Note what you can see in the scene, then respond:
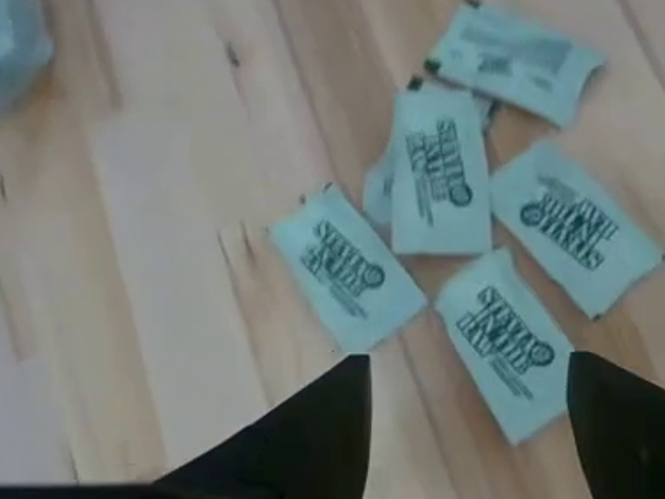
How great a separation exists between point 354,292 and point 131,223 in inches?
4.00

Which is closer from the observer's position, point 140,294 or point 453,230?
point 453,230

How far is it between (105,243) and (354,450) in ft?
0.635

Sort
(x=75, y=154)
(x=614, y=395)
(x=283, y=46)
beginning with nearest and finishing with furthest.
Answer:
(x=614, y=395), (x=283, y=46), (x=75, y=154)

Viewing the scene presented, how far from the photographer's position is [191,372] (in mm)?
226

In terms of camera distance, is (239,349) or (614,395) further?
(239,349)

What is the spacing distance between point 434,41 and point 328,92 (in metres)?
0.046

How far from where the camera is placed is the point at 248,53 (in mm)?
252

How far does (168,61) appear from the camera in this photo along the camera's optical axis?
0.265 m

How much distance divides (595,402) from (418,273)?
122mm

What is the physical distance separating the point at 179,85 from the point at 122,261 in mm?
78

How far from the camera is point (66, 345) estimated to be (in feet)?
0.812

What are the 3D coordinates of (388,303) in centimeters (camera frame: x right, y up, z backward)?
(2.0, -1.9, -20.5)

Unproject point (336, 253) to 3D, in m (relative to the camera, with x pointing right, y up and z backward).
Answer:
(0.002, -0.002, -0.215)

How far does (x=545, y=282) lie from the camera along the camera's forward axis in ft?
0.623

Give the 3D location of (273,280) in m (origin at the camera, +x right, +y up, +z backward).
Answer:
(-0.022, -0.012, -0.224)

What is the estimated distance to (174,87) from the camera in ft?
0.854

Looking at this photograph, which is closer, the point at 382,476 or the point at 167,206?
the point at 382,476

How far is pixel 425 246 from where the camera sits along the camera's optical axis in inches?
7.94

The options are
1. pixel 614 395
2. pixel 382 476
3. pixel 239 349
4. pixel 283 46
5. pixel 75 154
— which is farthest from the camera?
pixel 75 154

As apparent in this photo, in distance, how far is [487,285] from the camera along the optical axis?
7.60 inches

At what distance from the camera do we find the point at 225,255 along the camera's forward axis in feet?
0.765

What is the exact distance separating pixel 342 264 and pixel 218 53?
0.111 meters
